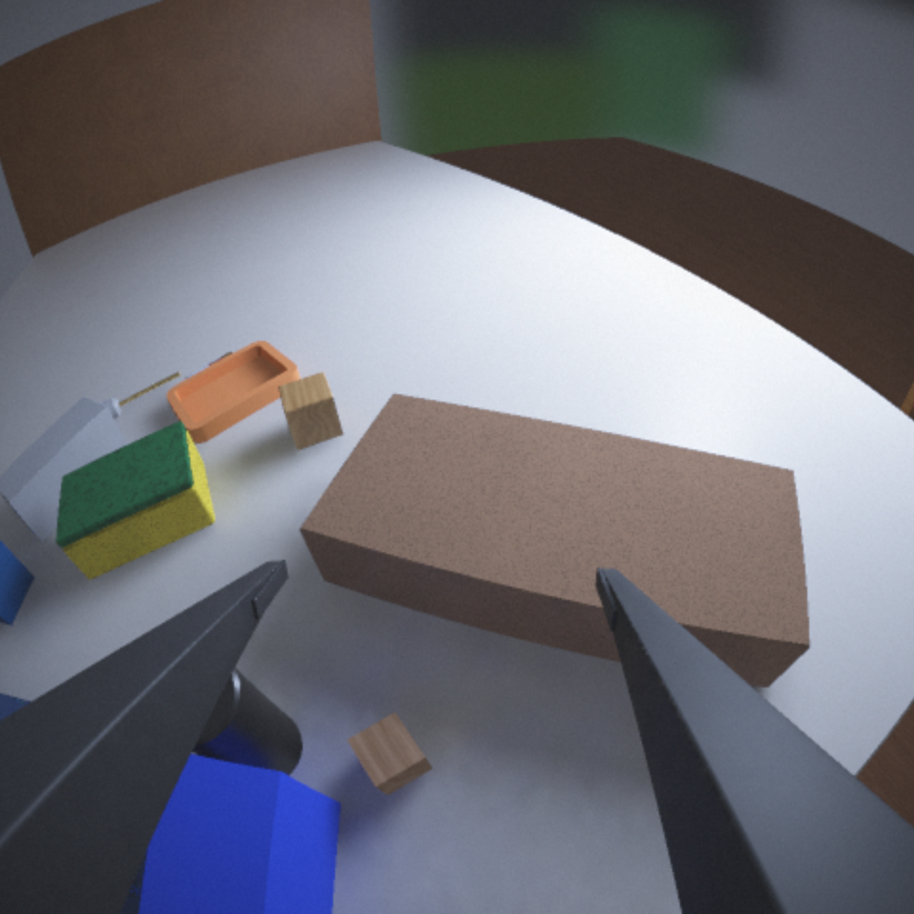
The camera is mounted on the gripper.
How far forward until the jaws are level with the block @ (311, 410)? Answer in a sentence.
The block @ (311, 410) is 7.5 in ahead.
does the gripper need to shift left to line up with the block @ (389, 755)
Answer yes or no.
Yes.
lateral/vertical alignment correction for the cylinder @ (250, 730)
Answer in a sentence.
Correction is 2.7 in left and 2.7 in down.
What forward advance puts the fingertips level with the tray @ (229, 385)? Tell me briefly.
Roughly 10.2 in ahead of the tips.
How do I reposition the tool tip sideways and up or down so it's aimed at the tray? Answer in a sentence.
Shift 7.5 in left and 0.4 in up.
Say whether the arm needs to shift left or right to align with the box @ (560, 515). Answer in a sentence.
Pretty sure it's right.
